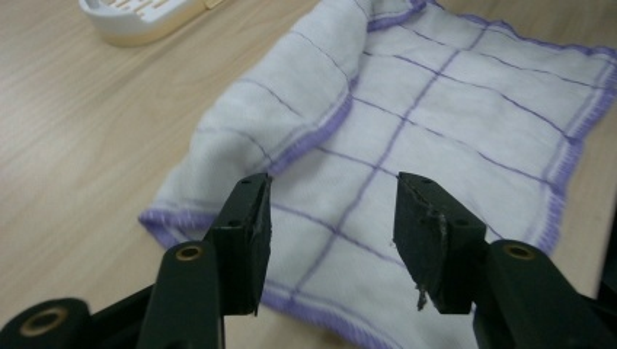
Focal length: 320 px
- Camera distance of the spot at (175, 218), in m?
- 0.158 meters.
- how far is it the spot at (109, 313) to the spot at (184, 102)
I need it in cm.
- 16.9 centimeters.
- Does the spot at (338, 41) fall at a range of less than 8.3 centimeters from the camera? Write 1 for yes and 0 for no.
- 0
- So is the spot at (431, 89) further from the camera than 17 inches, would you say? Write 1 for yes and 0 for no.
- 0
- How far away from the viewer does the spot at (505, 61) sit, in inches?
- 8.6 inches.
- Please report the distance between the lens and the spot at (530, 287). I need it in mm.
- 55 millimeters.
